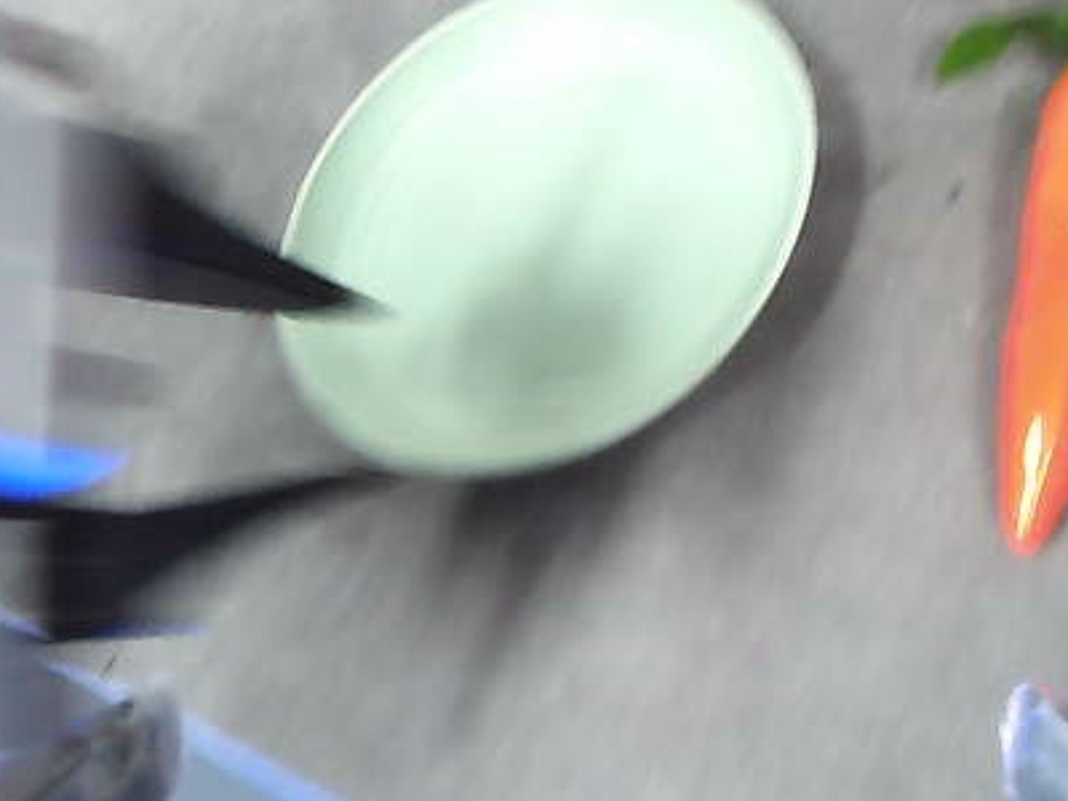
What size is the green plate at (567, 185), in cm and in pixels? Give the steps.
Real size ~ 21.2 cm
Edge pixels: (335, 431), (760, 7)
Size in pixels = sqrt((760 - 335)**2 + (431 - 7)**2) = 600 px
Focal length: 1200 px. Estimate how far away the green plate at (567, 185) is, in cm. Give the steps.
Depth = focal length * real size / size in pixels = 1200 * 21.2 / 600 = 42.4 cm
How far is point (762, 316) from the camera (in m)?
0.39
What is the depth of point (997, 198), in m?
0.38
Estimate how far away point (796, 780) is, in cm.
33.2
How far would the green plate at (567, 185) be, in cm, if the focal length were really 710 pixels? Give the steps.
Depth = focal length * real size / size in pixels = 710 * 21.2 / 600 = 25.1 cm
